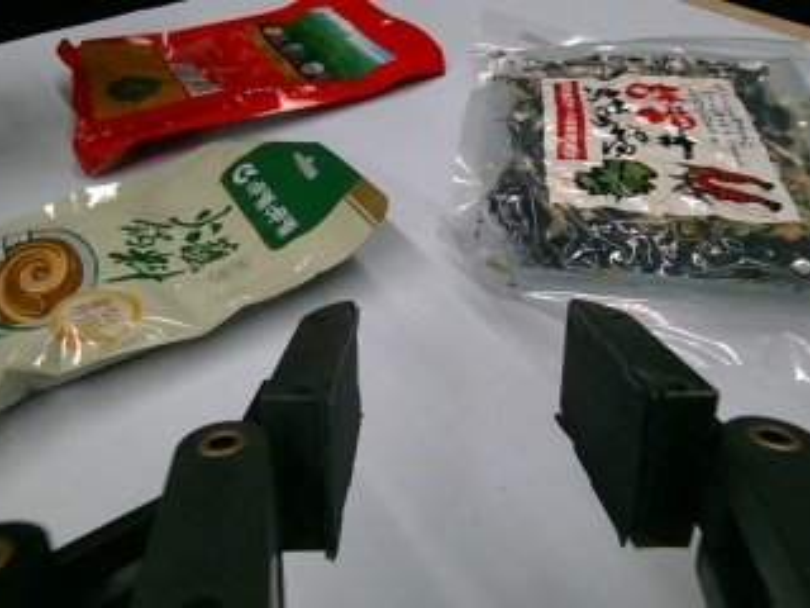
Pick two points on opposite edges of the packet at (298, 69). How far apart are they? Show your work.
True size ~ 21.2 cm
Endpoints: (75, 108), (436, 46)
Size in pixels = sqrt((436 - 75)**2 + (108 - 46)**2) = 366 px
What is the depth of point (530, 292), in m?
0.201
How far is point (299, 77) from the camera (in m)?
0.336
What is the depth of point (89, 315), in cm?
20.0
